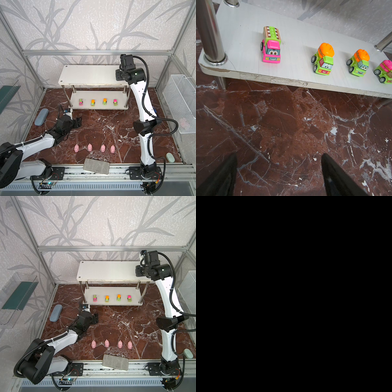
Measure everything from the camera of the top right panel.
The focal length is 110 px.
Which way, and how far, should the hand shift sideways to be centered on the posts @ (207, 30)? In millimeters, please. Left by 78 mm.
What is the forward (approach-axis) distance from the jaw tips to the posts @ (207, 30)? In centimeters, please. 7.7 cm.
